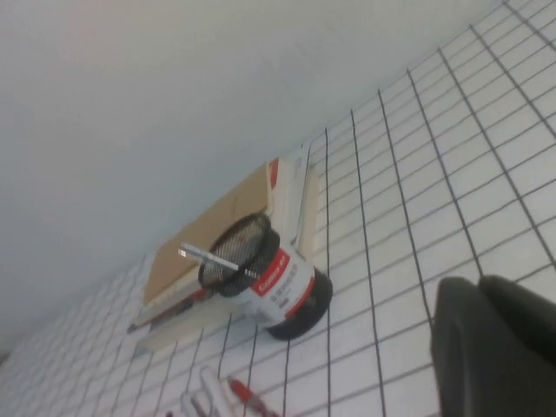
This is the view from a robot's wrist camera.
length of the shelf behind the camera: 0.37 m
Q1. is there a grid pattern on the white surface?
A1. yes, there is

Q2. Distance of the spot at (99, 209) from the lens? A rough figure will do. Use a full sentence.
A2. The z-distance from the camera to the spot at (99, 209) is 85 cm.

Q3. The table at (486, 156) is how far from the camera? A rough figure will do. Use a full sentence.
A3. The table at (486, 156) lies at roughly 44 cm from the camera.

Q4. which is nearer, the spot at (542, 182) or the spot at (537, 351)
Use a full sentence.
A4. In this photo, of the spot at (542, 182) and the spot at (537, 351), the one closer to the camera is the spot at (537, 351).

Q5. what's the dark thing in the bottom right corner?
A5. part of the gripper

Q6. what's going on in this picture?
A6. a tipped-over black mesh cup with a red and white label lies on a white surface with a grid of dark lines, with a few pens nearby and a cardboard-coloured object behind it.

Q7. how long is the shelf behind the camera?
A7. the shelf behind the camera is 0.37 m long.

